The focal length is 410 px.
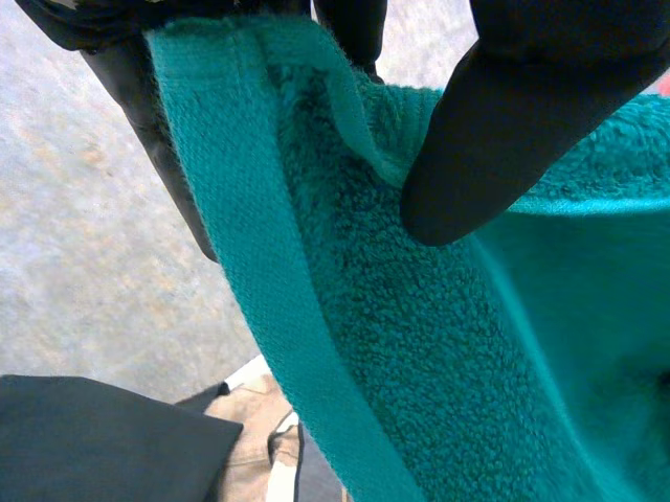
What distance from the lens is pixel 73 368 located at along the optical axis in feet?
2.049

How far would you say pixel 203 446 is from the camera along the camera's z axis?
0.370 meters

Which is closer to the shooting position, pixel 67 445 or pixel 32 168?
pixel 67 445

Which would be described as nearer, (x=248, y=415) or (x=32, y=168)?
(x=248, y=415)

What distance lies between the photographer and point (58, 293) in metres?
0.610

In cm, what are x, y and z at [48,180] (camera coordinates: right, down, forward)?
(-42.0, -10.9, 59.5)

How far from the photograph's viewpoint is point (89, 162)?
0.610 m

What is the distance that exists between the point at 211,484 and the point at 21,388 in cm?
19.8

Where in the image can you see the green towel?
(419, 346)

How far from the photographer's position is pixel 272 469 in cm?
35.8

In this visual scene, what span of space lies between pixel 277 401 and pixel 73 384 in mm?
200

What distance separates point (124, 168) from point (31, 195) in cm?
13.0

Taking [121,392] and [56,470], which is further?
[121,392]

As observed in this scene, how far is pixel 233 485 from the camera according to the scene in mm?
364

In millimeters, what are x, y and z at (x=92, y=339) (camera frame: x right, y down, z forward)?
(-376, 131, 630)

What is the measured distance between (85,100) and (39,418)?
0.458 metres

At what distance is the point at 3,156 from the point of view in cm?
57.5

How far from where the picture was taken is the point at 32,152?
58.6cm
